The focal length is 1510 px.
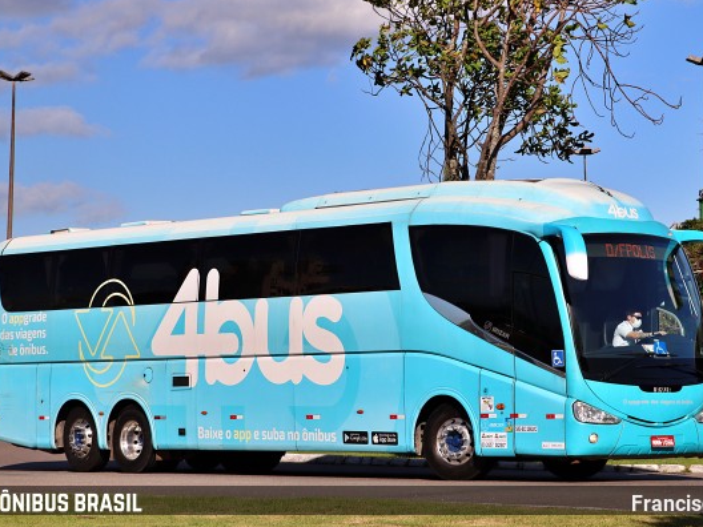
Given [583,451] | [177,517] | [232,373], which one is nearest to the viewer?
[177,517]

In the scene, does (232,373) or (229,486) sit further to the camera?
(232,373)

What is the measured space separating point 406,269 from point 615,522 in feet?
29.2

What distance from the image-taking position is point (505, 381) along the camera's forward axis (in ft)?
66.0

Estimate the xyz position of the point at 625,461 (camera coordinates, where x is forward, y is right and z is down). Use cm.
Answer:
(2471, 447, 323)

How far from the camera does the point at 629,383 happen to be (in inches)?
769

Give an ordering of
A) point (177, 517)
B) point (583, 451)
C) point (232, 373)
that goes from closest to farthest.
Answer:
point (177, 517), point (583, 451), point (232, 373)

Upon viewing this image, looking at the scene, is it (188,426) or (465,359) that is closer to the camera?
(465,359)

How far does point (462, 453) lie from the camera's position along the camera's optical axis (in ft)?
67.7

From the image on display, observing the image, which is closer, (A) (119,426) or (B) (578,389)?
(B) (578,389)

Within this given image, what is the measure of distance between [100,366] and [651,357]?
9.97 m

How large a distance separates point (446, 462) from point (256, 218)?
17.9ft

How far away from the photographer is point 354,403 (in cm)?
2199

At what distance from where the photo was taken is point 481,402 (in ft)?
66.8

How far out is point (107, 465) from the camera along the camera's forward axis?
91.4ft

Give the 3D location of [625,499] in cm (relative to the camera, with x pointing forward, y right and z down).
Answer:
(1587, 287, 248)

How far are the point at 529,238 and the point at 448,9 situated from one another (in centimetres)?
905

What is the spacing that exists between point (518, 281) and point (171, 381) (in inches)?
275

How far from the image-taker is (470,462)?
67.4ft

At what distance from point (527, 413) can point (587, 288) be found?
71.7 inches

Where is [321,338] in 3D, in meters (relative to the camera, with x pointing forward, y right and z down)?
(22.41, -0.44, 1.11)

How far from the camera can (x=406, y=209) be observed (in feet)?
71.3

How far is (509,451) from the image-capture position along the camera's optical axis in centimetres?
2000
